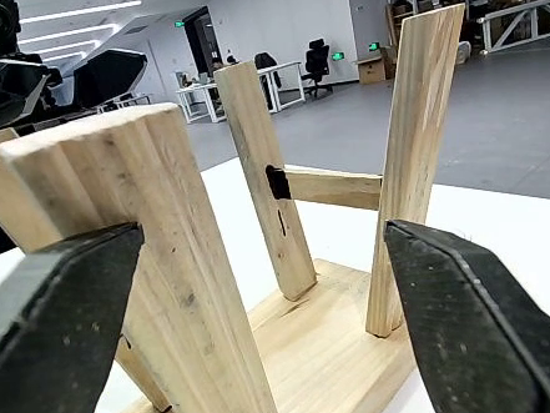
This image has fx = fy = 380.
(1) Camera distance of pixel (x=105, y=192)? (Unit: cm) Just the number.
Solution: 9.6
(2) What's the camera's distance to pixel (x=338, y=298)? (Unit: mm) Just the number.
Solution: 326
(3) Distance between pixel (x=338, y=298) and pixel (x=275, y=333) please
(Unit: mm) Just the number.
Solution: 63
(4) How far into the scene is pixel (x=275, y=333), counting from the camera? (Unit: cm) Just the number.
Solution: 30.6
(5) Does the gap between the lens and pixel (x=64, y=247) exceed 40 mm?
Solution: Yes.
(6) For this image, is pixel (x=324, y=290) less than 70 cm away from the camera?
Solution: Yes.
